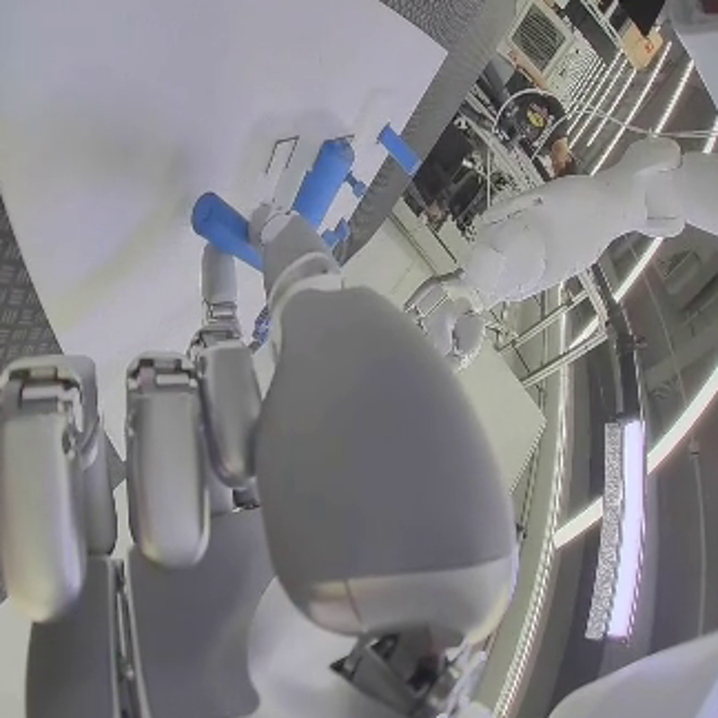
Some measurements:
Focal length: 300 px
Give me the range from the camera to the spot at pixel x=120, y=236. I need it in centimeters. 8.8 centimeters, roughly.
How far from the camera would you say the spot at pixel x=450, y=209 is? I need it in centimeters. About 191.3 centimeters.
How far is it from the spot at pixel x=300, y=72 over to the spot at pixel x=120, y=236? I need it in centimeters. roughly 10.4 centimeters
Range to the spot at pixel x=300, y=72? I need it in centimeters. The depth is 11.4 centimeters.
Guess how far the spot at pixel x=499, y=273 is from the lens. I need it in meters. Estimated at 0.375 meters.
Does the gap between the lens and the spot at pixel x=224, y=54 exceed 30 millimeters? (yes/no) yes
